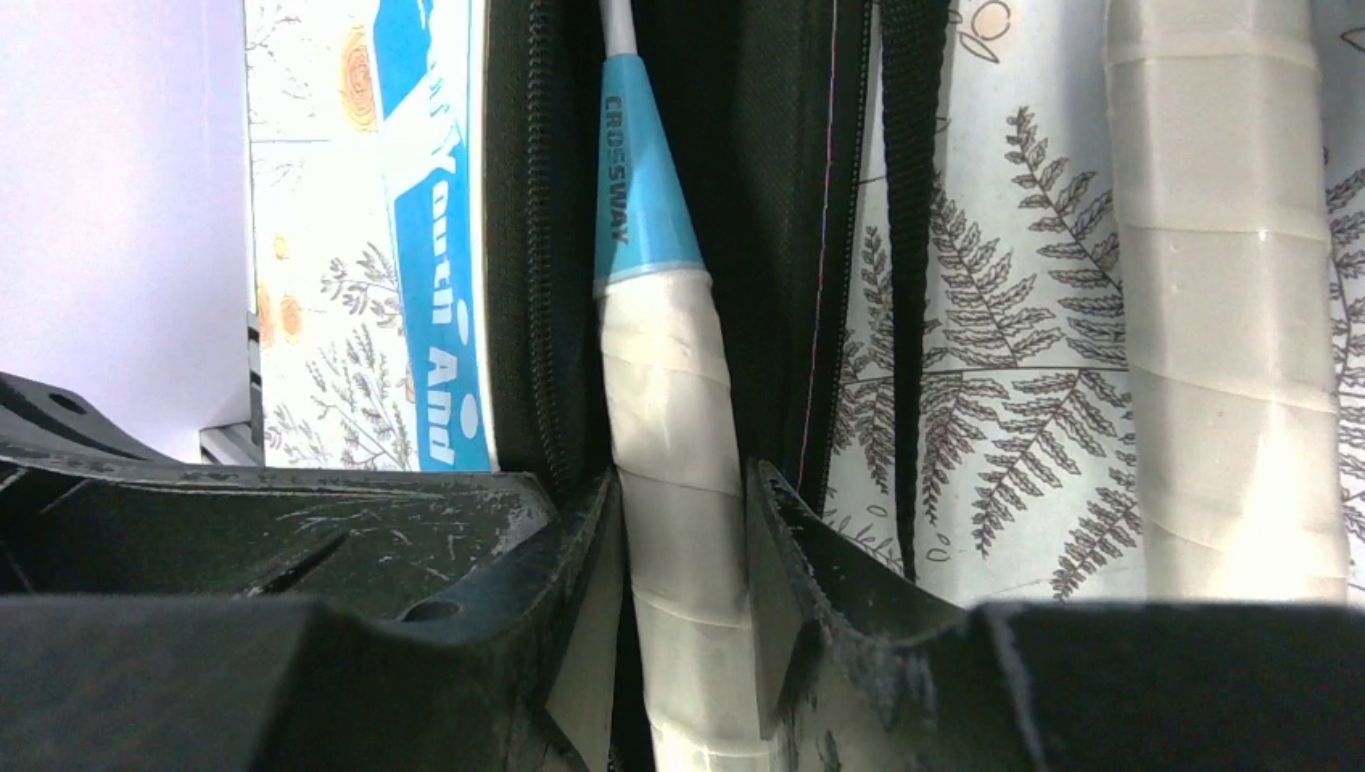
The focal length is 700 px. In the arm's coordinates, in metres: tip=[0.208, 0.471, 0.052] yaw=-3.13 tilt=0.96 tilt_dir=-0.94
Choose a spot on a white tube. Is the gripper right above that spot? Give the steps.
White tube: pixel (1211, 60)
Going straight down, the gripper lands at: (749, 459)
Gap right in the image ≈ 0.085 m
Gap up in the image ≈ 0.071 m
Image right, in the arm's axes = (cos(yaw), sin(yaw)) = (cos(-3.13), sin(-3.13)) = (-1.000, -0.012)
Image up, in the arm's axes = (-sin(yaw), cos(yaw)) = (0.012, -1.000)
Move = gap right × image right + gap up × image up = 0.085 × (-1.000, -0.012) + 0.071 × (0.012, -1.000) = (-0.084, -0.072) m
New position = tip + move = (0.208, 0.471) + (-0.084, -0.072) = (0.124, 0.399) m
Distance to move = √((-0.084)² + (-0.072)²) = 0.111 m
Lined up (within 0.02 m)? 0.111 ≥ 0.02, so no
